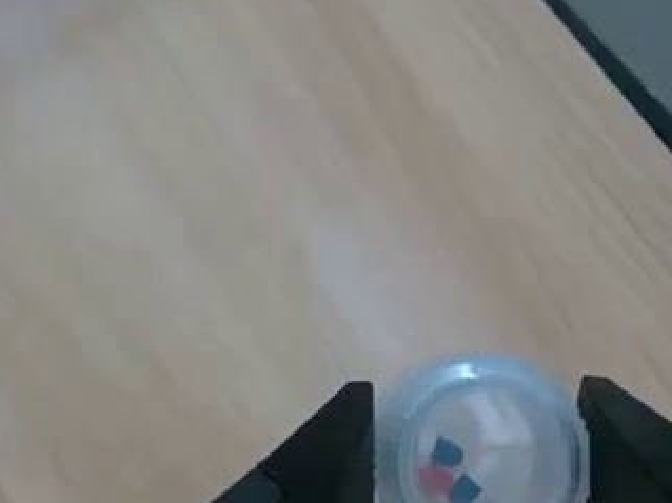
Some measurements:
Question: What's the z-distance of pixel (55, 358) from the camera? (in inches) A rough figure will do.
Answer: 7

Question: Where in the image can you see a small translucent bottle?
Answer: (475, 466)

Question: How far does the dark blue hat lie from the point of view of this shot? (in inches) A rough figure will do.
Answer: not in view

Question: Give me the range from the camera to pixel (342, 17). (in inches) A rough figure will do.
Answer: 8

